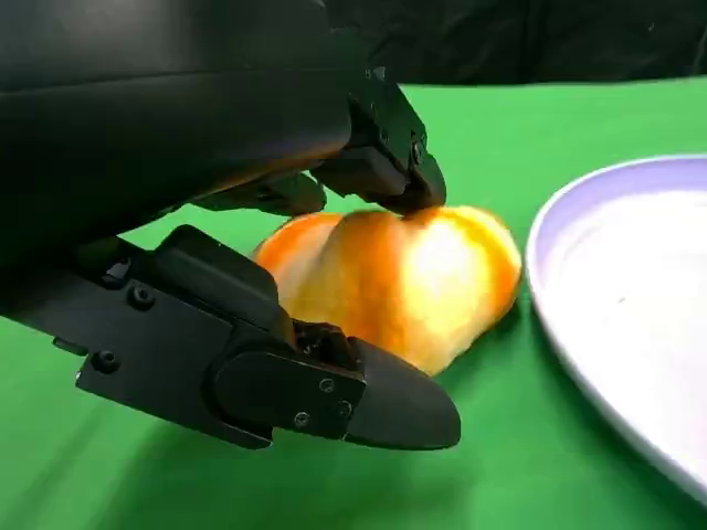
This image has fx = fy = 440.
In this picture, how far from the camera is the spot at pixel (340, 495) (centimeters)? roughly 12.3 cm
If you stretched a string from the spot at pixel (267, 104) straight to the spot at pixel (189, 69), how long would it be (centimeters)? roughly 1.4 cm
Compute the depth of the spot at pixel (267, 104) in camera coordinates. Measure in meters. roughly 0.073 m
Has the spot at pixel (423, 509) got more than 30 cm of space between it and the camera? no
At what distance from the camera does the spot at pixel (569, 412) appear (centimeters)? roughly 13.7 cm
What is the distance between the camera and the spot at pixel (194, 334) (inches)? roughly 3.1 in
